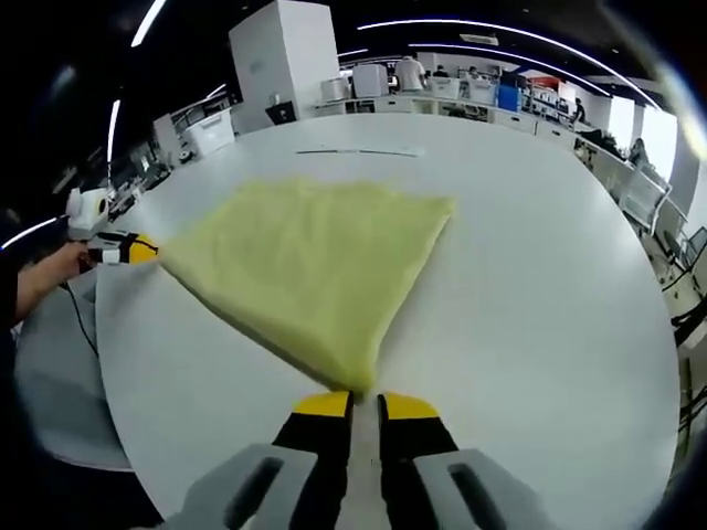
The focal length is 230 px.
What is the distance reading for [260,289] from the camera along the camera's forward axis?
0.171m

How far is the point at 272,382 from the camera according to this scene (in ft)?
0.417

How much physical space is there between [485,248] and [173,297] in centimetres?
31.5

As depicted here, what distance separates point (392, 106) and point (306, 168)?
2104mm

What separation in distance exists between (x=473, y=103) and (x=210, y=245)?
2.272 meters

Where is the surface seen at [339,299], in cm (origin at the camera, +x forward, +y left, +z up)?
(15.3, 1.5, -1.0)

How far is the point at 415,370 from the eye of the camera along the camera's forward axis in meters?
0.124

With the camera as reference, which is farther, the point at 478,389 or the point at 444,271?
the point at 444,271

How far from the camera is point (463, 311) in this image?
5.71 inches

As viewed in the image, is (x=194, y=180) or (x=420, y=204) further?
(x=194, y=180)

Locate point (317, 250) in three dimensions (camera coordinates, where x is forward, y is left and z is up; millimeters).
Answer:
(193, 38, 29)

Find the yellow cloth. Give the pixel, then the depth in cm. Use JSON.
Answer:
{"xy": [315, 265], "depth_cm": 18.0}

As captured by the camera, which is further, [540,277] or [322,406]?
[540,277]

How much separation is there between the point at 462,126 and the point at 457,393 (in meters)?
0.753

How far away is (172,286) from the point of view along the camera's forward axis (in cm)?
20.5

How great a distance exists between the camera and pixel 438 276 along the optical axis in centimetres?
16.8

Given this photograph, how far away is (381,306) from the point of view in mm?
145

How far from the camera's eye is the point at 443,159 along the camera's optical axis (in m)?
0.334
